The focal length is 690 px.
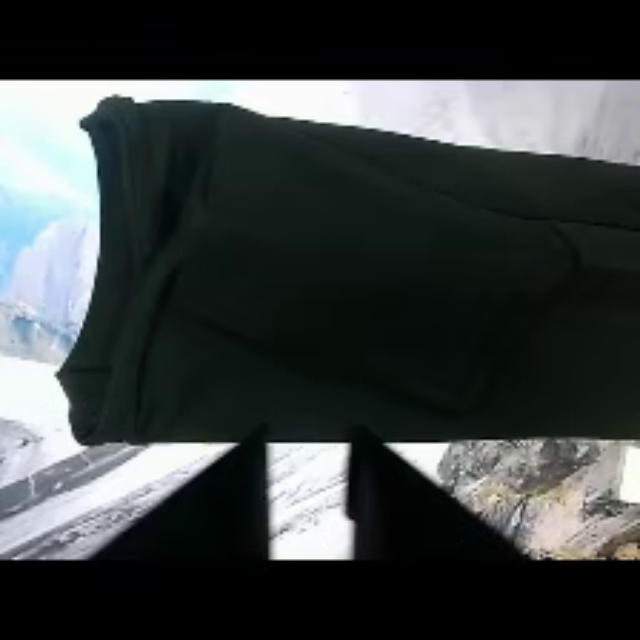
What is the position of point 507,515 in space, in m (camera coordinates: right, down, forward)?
(0.129, 0.114, 0.427)

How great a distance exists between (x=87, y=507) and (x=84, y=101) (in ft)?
0.774

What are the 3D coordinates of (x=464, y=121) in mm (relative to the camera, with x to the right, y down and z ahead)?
(101, -131, 423)

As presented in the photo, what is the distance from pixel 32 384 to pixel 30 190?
4.39 inches

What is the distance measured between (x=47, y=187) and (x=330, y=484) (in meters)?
0.242

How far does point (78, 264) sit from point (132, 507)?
0.481 ft

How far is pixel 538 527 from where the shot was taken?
1.407 ft

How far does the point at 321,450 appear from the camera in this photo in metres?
0.421

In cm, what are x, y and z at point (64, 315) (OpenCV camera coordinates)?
(-13.6, -1.0, 39.7)

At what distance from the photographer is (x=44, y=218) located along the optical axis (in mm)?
394

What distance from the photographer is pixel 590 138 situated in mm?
432

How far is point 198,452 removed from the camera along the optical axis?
1.344ft

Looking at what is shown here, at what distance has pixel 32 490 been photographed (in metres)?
0.403

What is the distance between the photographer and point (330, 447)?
421 mm

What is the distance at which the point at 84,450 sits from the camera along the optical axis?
0.403m

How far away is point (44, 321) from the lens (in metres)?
0.396

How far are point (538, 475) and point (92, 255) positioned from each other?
0.991 feet

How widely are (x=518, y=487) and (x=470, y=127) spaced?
0.740ft
